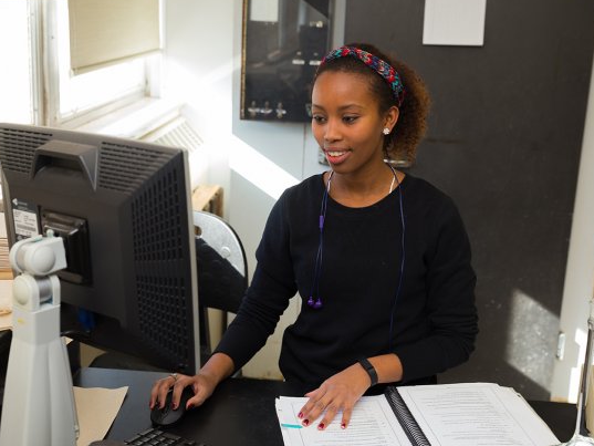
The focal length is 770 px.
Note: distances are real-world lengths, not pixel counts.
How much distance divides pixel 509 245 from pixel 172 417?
1.74 meters

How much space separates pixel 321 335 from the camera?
159 centimetres

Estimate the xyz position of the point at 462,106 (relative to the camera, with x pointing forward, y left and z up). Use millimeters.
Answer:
(2593, -560, 392)

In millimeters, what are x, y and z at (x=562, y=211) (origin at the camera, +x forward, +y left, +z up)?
(2665, -920, 38)

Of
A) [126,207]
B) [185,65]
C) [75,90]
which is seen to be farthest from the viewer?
[185,65]

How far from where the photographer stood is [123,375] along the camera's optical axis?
1476 mm

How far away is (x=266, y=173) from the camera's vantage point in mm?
2797

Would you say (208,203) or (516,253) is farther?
(208,203)

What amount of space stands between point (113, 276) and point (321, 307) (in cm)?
62

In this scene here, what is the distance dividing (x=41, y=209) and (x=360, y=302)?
704mm

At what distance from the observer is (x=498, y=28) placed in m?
2.53

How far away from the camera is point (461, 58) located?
8.40ft

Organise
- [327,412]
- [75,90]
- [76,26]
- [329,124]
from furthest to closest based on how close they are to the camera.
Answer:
[75,90]
[76,26]
[329,124]
[327,412]

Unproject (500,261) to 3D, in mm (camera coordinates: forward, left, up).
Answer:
(2718, -719, -137)

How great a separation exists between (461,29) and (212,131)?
1543 millimetres

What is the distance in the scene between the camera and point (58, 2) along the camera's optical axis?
2.63 meters

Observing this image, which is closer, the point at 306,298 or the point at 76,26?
the point at 306,298

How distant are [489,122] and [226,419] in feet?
5.45

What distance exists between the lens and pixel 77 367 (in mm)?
1586

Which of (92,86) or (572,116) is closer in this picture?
(572,116)

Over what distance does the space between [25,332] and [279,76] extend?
1866 mm

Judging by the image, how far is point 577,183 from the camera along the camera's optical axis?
8.73ft

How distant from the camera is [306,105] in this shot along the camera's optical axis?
8.87ft
